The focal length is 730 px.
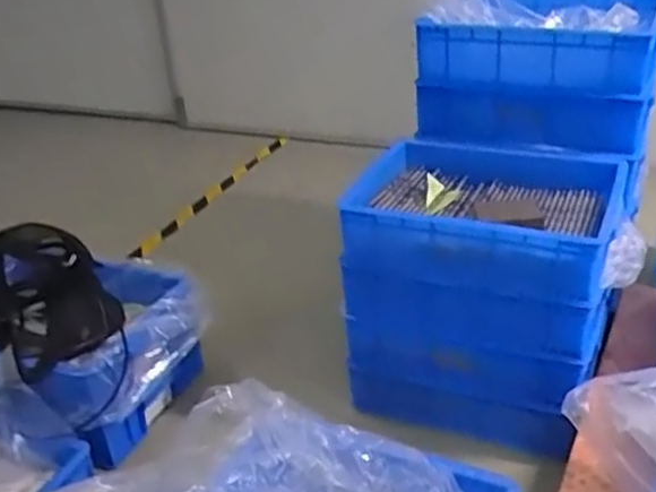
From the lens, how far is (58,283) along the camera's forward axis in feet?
4.245

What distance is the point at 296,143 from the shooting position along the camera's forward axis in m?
2.362

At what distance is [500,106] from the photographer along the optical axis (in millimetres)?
1202

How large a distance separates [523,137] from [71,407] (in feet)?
2.829

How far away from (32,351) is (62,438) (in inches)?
6.28

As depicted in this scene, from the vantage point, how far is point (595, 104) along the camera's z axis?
1152 millimetres

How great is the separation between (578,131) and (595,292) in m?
0.313

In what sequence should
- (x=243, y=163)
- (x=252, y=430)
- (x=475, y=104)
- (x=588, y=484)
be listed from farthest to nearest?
1. (x=243, y=163)
2. (x=475, y=104)
3. (x=588, y=484)
4. (x=252, y=430)

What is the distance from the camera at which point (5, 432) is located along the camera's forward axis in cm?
124.0

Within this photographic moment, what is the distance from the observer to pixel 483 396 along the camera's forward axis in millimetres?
1163

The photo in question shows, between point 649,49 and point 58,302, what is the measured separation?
1.069m

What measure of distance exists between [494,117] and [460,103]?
0.062 m

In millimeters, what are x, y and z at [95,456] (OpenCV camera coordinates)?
(-373, 338, 1196)

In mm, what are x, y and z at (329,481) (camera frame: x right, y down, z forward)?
(2, 245, 762)

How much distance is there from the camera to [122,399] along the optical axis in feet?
3.916

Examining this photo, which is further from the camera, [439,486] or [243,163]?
[243,163]

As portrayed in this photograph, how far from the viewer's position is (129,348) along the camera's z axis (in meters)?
1.201

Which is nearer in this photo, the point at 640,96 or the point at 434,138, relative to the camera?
the point at 640,96

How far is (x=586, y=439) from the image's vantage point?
41.43 inches

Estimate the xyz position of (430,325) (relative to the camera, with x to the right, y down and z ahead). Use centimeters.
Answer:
(16.2, 12.5, 114.7)

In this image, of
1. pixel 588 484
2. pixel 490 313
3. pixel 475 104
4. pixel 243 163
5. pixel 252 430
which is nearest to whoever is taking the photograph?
pixel 252 430

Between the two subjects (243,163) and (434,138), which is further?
(243,163)

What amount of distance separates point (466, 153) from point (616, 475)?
22.26 inches
